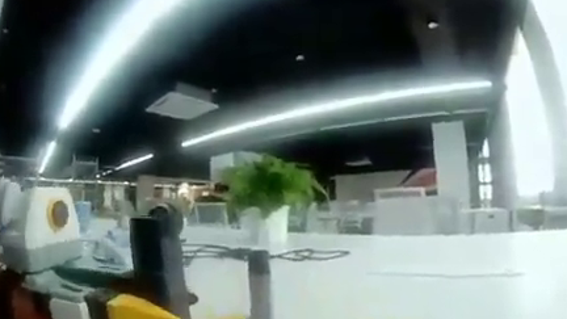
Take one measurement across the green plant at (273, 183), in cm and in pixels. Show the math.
True span ≈ 30.4 cm
Endpoints: (228, 198), (310, 172)
Apparent span = √((310 - 228)² + (198 - 172)²) = 86 px
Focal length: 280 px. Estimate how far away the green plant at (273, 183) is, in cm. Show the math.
Distance from the camera = focal length × true span / apparent span = 280 × 30.4 / 86 = 99.0 cm
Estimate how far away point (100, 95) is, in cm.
306.9
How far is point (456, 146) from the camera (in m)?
4.50
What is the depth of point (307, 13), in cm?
229.8
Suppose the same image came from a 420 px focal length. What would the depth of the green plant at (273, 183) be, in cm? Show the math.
Distance from the camera = focal length × true span / apparent span = 420 × 30.4 / 86 = 148.5 cm
